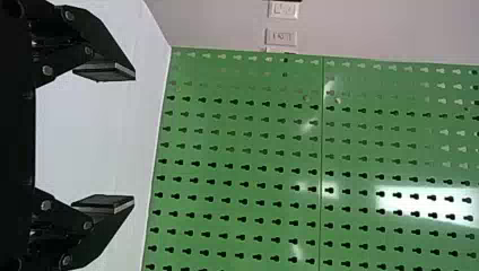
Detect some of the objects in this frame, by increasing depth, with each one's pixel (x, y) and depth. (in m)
- green metal pegboard: [266, 160], 0.733 m
- white wall outlet: [273, 37], 0.964 m

